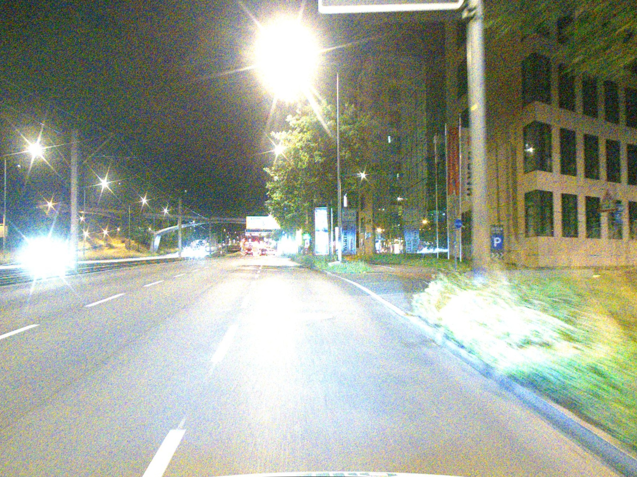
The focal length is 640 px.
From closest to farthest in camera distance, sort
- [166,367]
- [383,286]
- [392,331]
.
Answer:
[166,367]
[392,331]
[383,286]

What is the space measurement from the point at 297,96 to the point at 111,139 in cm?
1206

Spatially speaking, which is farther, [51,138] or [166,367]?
[51,138]

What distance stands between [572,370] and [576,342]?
1.47ft

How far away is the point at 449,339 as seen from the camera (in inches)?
363

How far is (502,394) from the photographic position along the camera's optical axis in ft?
20.9

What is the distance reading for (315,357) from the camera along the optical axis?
8162mm

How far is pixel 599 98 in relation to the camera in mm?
38012

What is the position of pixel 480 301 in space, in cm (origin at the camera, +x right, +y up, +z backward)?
(225, -84, -893)

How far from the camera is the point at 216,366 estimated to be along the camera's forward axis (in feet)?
24.8

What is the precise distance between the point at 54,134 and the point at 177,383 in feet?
104

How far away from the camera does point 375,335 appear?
33.1ft

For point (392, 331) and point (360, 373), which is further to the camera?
point (392, 331)

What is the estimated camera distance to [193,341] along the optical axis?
369 inches

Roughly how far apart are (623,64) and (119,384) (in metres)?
6.10

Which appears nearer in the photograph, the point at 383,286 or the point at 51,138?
the point at 383,286

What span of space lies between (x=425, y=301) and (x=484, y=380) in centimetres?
498

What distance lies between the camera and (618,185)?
128 ft

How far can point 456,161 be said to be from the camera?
126 ft

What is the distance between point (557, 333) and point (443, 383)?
136 cm

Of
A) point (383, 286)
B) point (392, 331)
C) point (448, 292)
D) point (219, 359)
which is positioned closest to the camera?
point (219, 359)

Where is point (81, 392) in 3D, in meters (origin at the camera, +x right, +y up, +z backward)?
(-2.32, -1.44, -6.28)

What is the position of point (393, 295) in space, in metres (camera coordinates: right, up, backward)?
(1.90, -1.37, -16.26)
